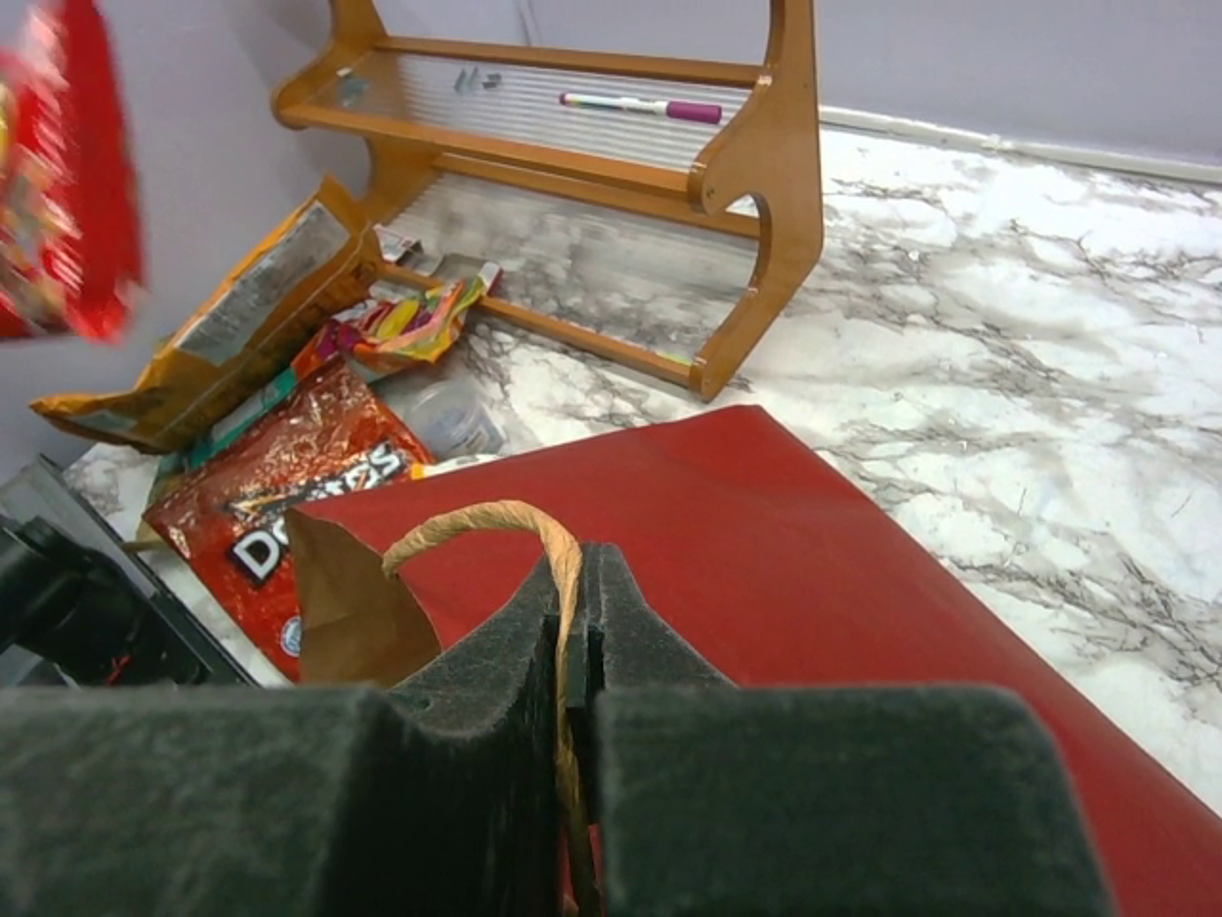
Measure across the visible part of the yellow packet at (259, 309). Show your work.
Real size: about 27.3 cm
Opposite edges: (92, 438), (371, 224)
Size in pixels = sqrt((371 - 92)^2 + (438 - 224)^2) = 352 px
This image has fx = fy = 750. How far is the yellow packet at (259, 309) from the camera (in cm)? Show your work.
Depth = focal length * real size / size in pixels = 750 * 27.3 / 352 = 58.2 cm
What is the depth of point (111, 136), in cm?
24.2
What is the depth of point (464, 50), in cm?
67.7
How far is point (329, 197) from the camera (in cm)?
55.8
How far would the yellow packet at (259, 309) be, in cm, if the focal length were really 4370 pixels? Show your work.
Depth = focal length * real size / size in pixels = 4370 * 27.3 / 352 = 338.9 cm
